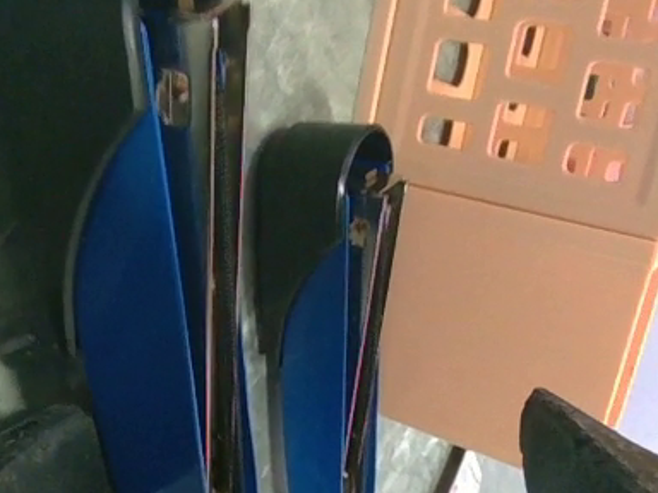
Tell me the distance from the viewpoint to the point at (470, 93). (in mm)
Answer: About 207 millimetres from the camera.
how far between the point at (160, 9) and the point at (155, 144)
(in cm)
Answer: 2.0 centimetres or so.
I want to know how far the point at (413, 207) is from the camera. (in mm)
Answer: Approximately 208 millimetres.
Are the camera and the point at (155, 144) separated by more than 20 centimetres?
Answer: No.
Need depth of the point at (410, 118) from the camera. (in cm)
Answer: Its depth is about 20.8 centimetres.
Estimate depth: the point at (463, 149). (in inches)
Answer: The depth is 8.0 inches.
